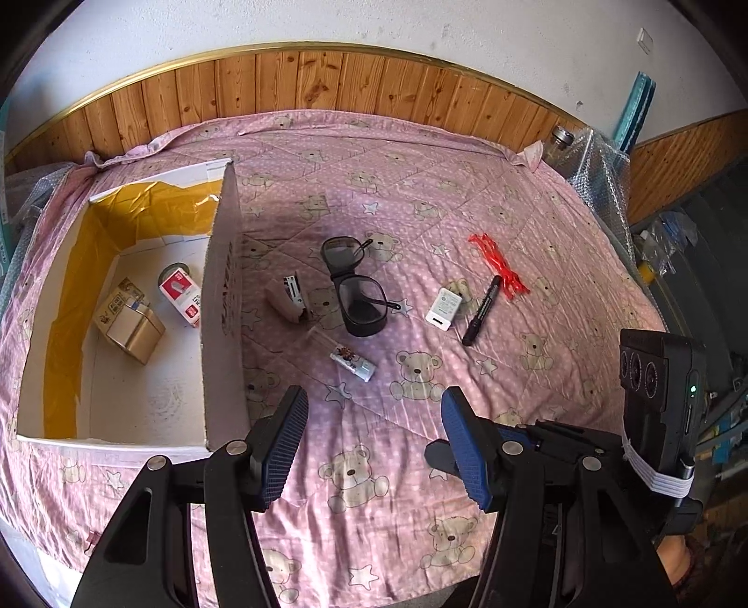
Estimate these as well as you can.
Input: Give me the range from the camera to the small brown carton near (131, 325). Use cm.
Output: Roughly 22 centimetres from the viewpoint.
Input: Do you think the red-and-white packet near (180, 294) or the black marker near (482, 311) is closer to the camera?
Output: The red-and-white packet is closest.
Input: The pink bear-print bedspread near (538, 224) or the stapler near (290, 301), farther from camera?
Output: That's the pink bear-print bedspread.
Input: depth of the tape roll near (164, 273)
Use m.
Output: The tape roll near (164, 273) sits about 0.30 metres away.
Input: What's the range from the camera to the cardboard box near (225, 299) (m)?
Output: It's about 0.23 metres away.
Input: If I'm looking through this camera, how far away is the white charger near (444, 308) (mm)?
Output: 334 millimetres or so.
